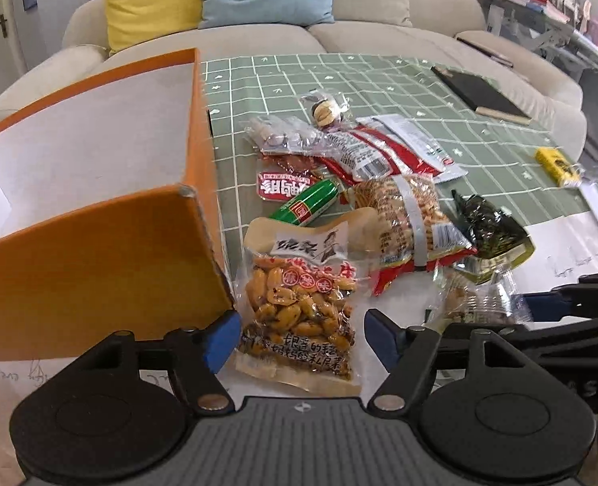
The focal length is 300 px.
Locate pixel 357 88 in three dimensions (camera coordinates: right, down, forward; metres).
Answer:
(0.094, -0.250, 0.432)

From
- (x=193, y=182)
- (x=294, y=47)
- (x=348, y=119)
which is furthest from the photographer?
(x=294, y=47)

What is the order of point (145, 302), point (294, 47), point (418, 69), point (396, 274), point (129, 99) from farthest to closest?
point (294, 47) > point (418, 69) > point (129, 99) > point (396, 274) > point (145, 302)

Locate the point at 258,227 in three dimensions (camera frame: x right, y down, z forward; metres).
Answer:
(-0.027, -0.011, 0.202)

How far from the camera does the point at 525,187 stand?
0.291 metres

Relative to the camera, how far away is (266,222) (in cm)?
20.6

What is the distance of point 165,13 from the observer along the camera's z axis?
0.727 meters

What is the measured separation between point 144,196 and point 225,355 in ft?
0.231

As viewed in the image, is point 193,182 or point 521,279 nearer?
point 193,182

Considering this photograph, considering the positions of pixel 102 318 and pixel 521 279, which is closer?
pixel 102 318

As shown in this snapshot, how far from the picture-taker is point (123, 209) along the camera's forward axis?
89 mm

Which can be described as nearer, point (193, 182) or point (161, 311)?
point (193, 182)

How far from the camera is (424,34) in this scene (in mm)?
788

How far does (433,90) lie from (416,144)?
244 millimetres

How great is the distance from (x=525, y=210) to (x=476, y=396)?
306 mm

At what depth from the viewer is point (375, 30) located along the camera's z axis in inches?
28.62

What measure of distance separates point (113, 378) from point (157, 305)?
76 mm

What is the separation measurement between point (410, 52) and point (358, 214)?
681 millimetres

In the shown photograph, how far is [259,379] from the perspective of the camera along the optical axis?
0.523ft

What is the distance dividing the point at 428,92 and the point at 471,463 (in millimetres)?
541

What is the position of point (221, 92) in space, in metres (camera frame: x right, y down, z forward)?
(-0.121, -0.236, 0.419)

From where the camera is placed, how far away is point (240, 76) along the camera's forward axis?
1.529 feet

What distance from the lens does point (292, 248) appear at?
19.0 centimetres
